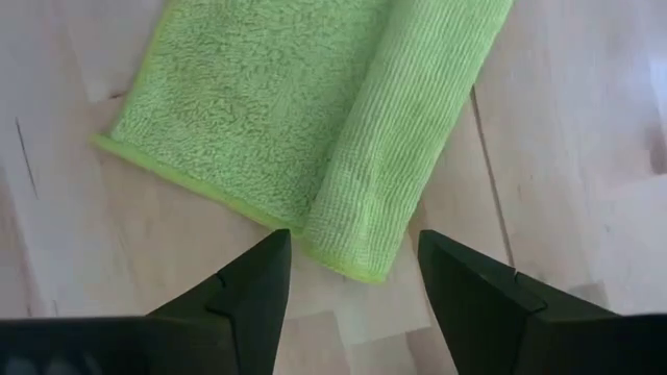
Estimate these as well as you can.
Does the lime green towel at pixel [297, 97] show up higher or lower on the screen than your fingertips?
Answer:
higher
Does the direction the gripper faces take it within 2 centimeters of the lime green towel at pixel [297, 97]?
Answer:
no
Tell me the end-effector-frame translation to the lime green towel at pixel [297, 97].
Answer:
left by 2.8 centimeters, up by 4.0 centimeters and forward by 6.9 centimeters
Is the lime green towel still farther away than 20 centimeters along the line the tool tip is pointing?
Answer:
no
